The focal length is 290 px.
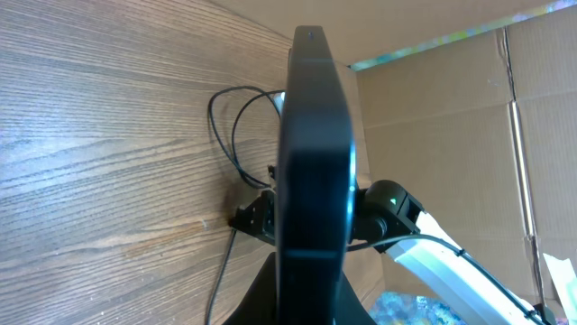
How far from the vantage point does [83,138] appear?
34.4 centimetres

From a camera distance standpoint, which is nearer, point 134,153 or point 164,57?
point 134,153

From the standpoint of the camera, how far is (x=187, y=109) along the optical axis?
0.467 metres

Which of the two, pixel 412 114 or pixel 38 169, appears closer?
pixel 38 169

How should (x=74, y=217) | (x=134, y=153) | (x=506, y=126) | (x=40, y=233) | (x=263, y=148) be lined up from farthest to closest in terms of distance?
(x=506, y=126) > (x=263, y=148) > (x=134, y=153) > (x=74, y=217) > (x=40, y=233)

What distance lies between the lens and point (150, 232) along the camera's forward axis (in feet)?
1.297

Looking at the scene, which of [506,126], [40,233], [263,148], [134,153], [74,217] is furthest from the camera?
[506,126]

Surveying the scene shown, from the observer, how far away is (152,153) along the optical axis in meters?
0.411

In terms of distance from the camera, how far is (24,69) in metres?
0.308

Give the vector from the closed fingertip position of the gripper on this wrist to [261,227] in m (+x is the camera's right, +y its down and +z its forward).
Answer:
(-0.039, 0.059, 0.330)

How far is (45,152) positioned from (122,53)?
6.37 inches

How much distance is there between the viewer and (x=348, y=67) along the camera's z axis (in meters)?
1.039

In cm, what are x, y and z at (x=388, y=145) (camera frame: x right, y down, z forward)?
(35.0, -6.0, 103.9)

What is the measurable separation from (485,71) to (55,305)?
1081mm

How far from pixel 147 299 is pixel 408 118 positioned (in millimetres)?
913

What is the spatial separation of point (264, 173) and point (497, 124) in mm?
720

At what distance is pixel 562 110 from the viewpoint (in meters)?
0.771

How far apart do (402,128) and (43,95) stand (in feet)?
3.130

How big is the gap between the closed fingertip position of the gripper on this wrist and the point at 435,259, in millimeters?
322

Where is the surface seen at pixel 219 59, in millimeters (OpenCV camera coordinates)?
(-128, -189, 534)

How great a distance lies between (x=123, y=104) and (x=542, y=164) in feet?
3.320

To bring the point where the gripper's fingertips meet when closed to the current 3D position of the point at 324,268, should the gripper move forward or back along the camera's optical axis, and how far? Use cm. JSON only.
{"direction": "back", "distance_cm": 4.4}

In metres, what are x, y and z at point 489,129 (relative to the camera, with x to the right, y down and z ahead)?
(0.596, -0.099, 0.863)

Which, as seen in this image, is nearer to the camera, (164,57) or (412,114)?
(164,57)

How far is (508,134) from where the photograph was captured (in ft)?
2.747

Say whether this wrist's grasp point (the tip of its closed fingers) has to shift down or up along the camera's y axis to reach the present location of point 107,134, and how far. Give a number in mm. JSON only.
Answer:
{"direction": "up", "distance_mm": 70}

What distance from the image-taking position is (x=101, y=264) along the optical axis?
1.126 feet
